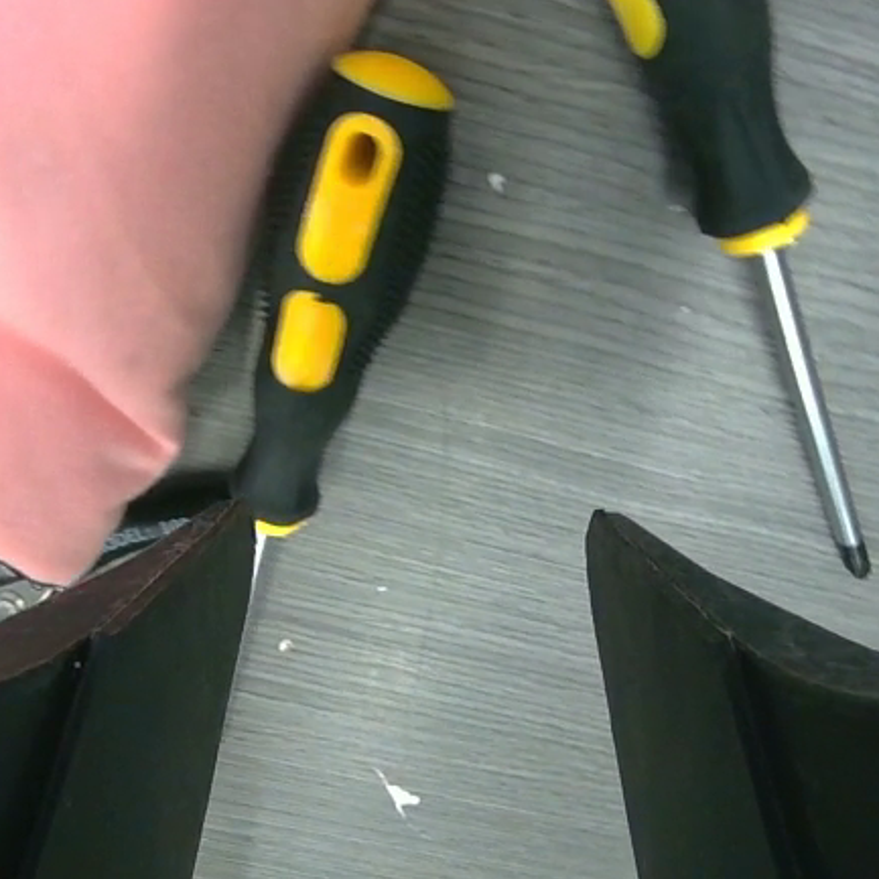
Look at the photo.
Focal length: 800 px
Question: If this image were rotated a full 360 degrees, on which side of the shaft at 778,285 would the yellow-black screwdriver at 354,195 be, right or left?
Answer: left

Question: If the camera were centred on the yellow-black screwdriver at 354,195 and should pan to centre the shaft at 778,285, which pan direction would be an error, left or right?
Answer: left

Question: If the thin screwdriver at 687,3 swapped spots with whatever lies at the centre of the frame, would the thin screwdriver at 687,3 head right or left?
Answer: left

